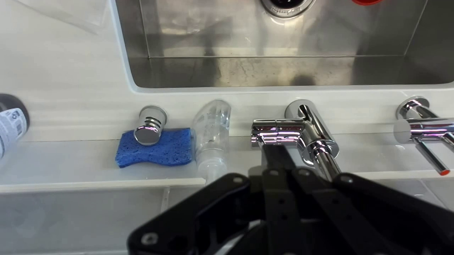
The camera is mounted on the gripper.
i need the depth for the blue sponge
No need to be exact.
Around 41 centimetres.
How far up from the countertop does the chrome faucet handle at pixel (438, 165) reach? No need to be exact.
Around 11 centimetres.
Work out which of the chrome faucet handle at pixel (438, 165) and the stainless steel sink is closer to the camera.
The chrome faucet handle.
